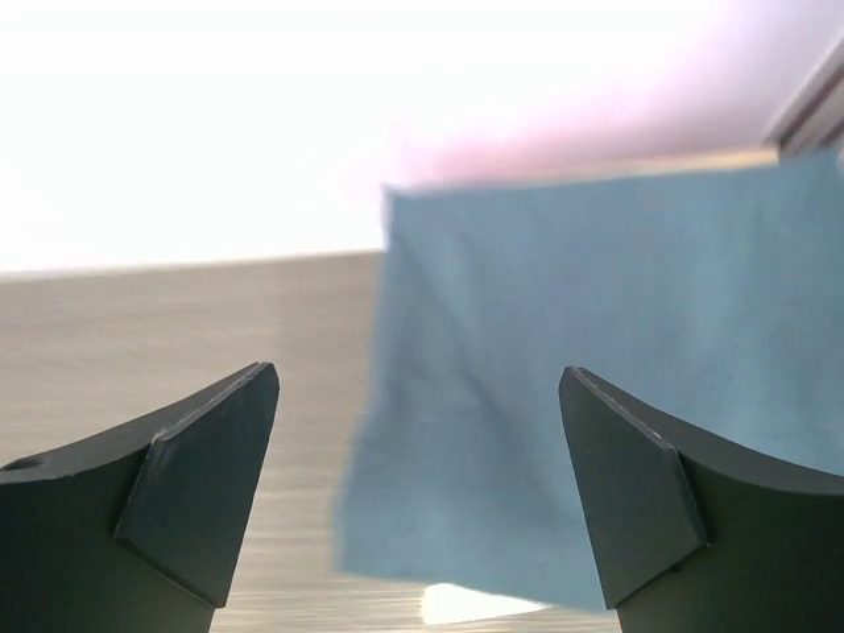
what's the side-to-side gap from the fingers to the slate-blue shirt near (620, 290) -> right: 10.8 cm
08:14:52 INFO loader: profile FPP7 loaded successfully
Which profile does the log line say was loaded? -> The log line says profile FPP7 was loaded.
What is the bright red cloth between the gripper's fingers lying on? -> The cloth is a muted blue rather than bright red, and it's lying on a brownish-grey, wood-look surface.
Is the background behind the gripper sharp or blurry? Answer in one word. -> Blurry
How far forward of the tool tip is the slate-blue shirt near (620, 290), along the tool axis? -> 10.6 cm
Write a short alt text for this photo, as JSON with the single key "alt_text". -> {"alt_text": "Two dark gripper fingers in front of a piece of cloth on a wood-look surface"}
